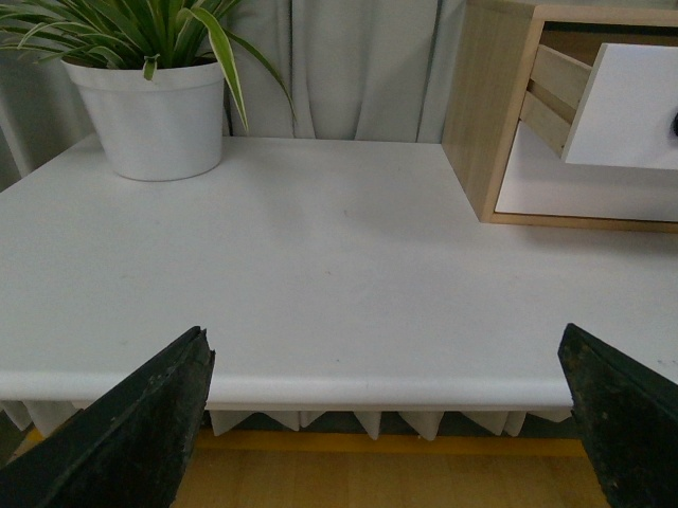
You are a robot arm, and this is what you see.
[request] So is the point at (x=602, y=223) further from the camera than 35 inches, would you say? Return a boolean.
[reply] False
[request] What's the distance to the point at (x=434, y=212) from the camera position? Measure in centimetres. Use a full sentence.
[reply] Looking through the camera, the point at (x=434, y=212) is about 49.2 centimetres away.
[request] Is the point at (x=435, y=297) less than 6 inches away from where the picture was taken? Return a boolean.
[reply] False
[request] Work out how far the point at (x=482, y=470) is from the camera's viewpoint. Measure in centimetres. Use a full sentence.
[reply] Relative to the camera, the point at (x=482, y=470) sits at a depth of 104.8 centimetres.
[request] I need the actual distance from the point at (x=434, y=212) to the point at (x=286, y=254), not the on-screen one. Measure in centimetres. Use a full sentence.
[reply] As the crow flies, the point at (x=434, y=212) to the point at (x=286, y=254) is 19.0 centimetres.
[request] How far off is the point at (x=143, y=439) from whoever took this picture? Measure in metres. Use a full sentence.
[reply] The point at (x=143, y=439) appears at a camera distance of 0.071 metres.
